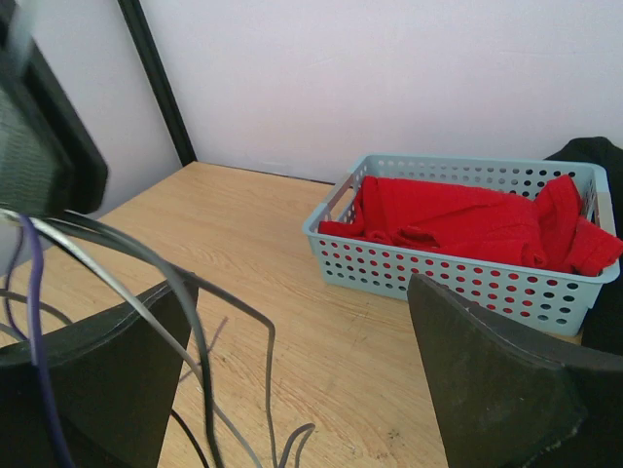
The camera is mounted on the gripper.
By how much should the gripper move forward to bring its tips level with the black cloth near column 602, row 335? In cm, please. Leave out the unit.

5.9

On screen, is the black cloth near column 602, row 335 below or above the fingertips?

below

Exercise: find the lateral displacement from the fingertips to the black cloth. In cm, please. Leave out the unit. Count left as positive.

-24.9

